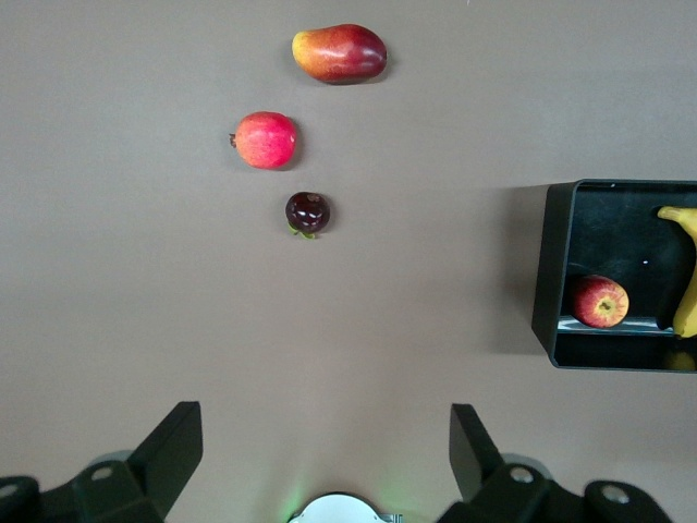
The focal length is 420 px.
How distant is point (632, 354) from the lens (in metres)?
0.57

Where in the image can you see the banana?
[686, 306]

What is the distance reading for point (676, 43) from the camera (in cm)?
54.2

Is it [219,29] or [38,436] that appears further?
[38,436]

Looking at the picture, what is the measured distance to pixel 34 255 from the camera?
66.3 cm

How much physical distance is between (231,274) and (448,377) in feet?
1.23

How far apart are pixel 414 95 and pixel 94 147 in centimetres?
47.3

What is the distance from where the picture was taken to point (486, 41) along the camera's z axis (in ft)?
1.82

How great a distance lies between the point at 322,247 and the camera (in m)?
0.63

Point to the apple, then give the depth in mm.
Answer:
[601,302], 556 mm

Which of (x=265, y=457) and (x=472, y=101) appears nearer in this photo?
(x=472, y=101)

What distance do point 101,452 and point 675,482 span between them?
0.97 m

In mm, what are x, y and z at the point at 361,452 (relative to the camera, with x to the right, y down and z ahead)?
(15, 312, 705)

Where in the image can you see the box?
(550,272)

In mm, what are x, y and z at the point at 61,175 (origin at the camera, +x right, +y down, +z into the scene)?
(-439, -136, 632)

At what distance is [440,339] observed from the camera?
65.2 centimetres

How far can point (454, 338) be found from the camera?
65.0 centimetres

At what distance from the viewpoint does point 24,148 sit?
2.054 feet

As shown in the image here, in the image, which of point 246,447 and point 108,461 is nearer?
point 108,461

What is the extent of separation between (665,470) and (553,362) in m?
0.35
